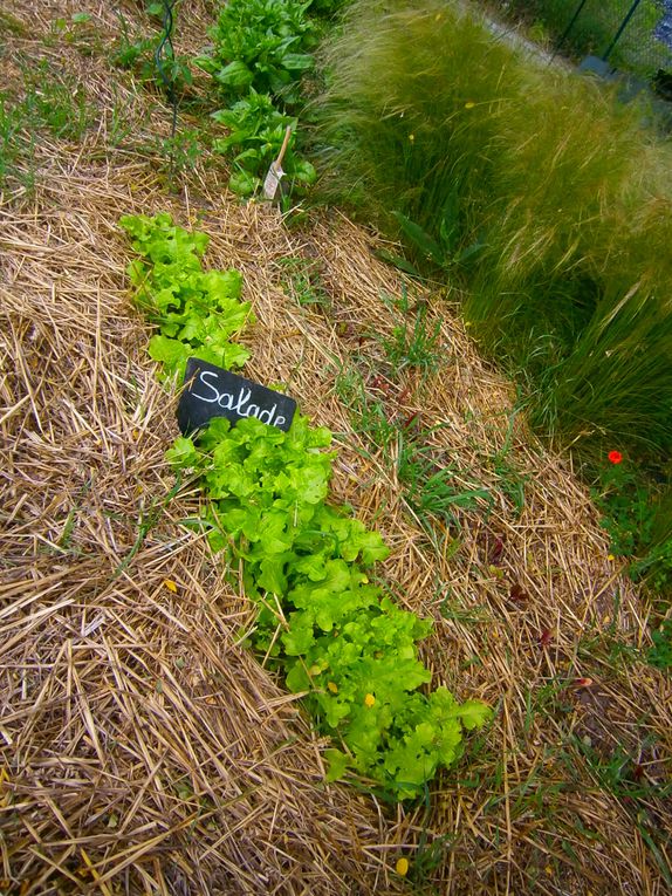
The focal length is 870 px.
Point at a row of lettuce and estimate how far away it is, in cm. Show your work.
Position in the image: (299, 542)
Endpoints: (135, 219), (420, 791)
Size in pixels = √((420 − 135)² + (791 − 219)²) = 639 px
Real size ≈ 100.9 cm
Distance from the camera = focal length × real size ÷ size in pixels = 870 × 100.9 ÷ 639 = 137.4 cm
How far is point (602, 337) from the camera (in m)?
1.83
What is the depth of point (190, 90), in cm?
207.3
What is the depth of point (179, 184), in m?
1.88
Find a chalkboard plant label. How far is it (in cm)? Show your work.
Position in the image: (228, 398)
Endpoints: (183, 391), (295, 409)
Size in pixels = √((295 − 183)² + (409 − 391)²) = 113 px
Real size ≈ 19.7 cm
Distance from the camera = focal length × real size ÷ size in pixels = 870 × 19.7 ÷ 113 = 151.7 cm
